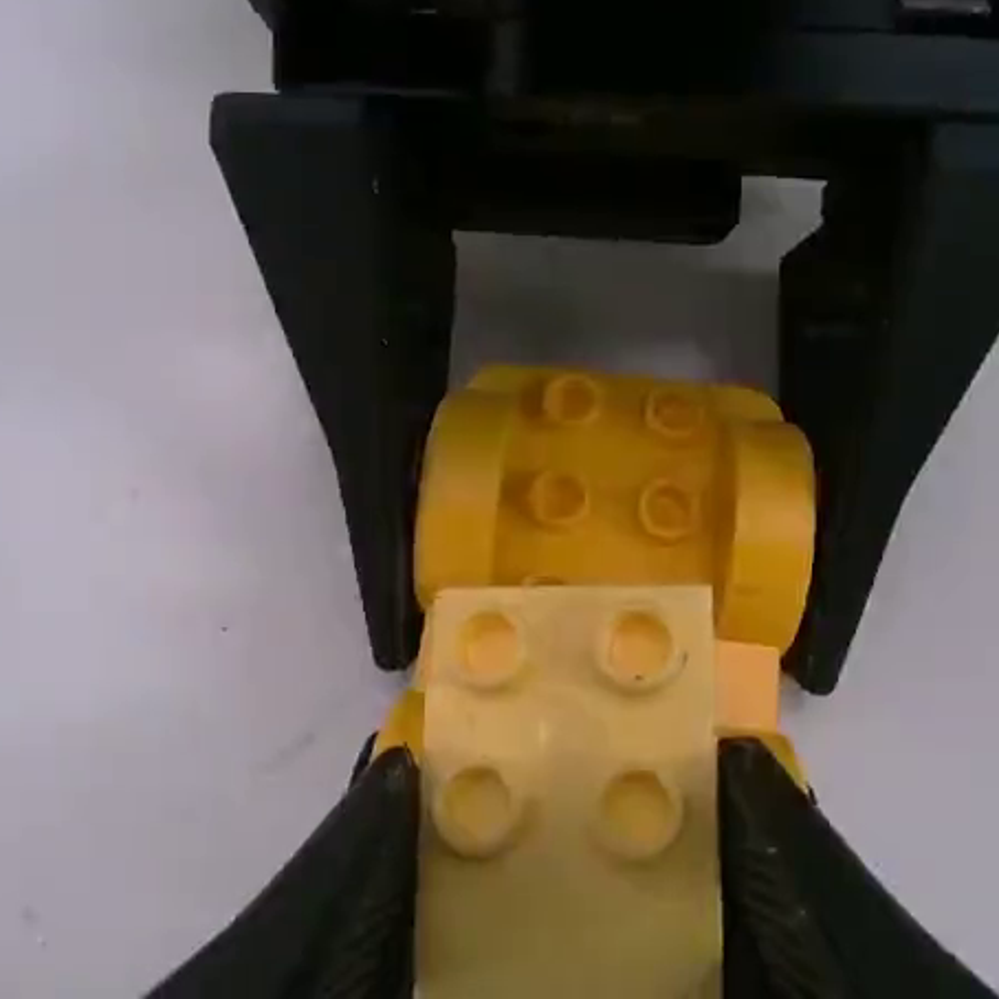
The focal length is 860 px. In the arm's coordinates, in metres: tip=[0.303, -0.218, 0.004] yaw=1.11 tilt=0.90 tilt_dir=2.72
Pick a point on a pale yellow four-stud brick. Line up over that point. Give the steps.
Pale yellow four-stud brick: at (566, 892)
Where the gripper would land: (571, 791)
Error right in the picture ≈ 0.000 m
Error up in the picture ≈ -0.010 m
Picture right, in the arm's axes = (cos(yaw), sin(yaw)) = (cos(1.11), sin(1.11)) = (0.445, 0.896)
Picture up, in the arm's axes = (-sin(yaw), cos(yaw)) = (-0.896, 0.445)
Move = error right × picture right + error up × picture up = 0.000 × (0.445, 0.896) + (-0.010) × (-0.896, 0.445) = (0.009, -0.004) m
New position = tip + move = (0.303, -0.218) + (0.009, -0.004) = (0.312, -0.222) m
Distance to move = √(0.009² + (-0.004)²) = 0.010 m
Lined up already (within 0.02 m)? 0.010 < 0.02, so yes
